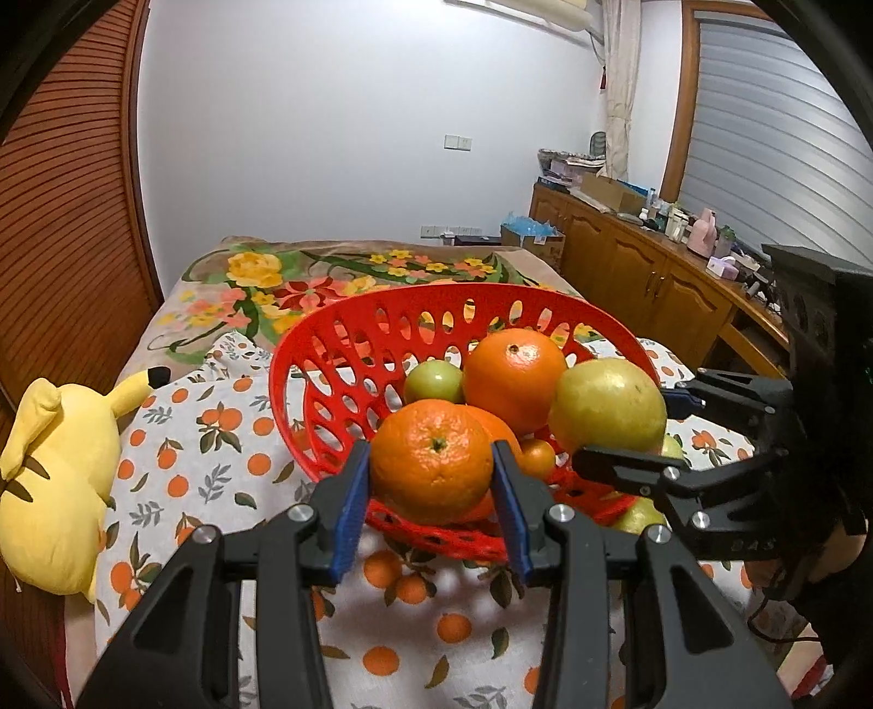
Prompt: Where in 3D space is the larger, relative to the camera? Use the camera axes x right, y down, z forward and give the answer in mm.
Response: (51, 9, 210)

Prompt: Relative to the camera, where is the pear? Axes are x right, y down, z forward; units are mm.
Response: (78, 20, 134)

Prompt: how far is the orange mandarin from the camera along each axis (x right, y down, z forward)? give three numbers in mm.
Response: (0, 29, 97)

